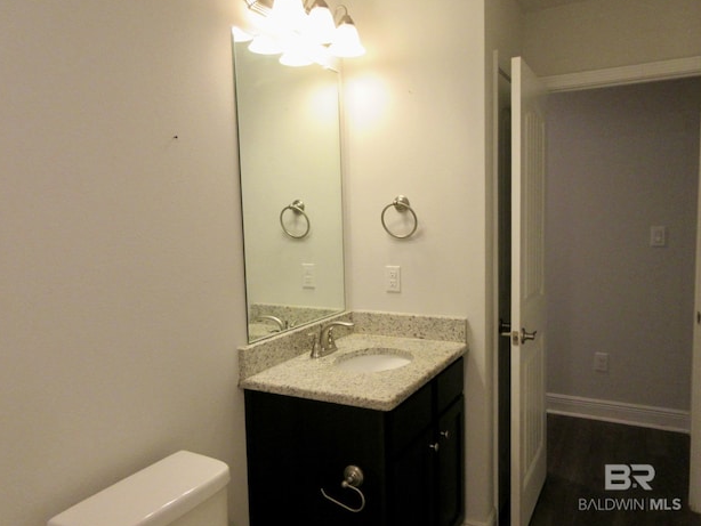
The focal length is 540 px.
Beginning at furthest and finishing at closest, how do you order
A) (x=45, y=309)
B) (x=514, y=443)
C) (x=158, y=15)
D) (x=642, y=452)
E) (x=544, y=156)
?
1. (x=642, y=452)
2. (x=544, y=156)
3. (x=514, y=443)
4. (x=158, y=15)
5. (x=45, y=309)

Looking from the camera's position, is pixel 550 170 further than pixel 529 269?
Yes

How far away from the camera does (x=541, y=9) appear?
256 cm

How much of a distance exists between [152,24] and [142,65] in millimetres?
120

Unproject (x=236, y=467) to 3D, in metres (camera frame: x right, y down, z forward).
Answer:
(-0.36, 0.65, 1.72)

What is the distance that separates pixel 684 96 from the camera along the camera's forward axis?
3077 millimetres

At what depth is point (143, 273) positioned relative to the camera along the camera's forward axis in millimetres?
1371

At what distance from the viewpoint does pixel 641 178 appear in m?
3.22

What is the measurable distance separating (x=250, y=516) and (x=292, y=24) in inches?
63.6

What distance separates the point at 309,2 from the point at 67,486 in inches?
67.8

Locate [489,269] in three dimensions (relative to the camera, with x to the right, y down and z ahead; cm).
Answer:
(55, 3, 211)

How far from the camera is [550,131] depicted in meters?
3.44

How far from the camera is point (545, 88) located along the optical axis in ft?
8.02

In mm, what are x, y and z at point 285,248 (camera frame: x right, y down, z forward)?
(-238, -55, 1983)

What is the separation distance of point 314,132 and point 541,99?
1037 millimetres

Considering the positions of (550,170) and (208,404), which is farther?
(550,170)

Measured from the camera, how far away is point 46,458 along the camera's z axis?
1139 millimetres

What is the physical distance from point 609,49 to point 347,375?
6.37ft

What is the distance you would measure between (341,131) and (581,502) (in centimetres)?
204

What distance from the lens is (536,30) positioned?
260 cm

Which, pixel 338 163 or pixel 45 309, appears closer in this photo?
pixel 45 309

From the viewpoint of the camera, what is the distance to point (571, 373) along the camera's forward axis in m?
3.49

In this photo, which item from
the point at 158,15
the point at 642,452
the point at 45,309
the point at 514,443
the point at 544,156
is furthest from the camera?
the point at 642,452
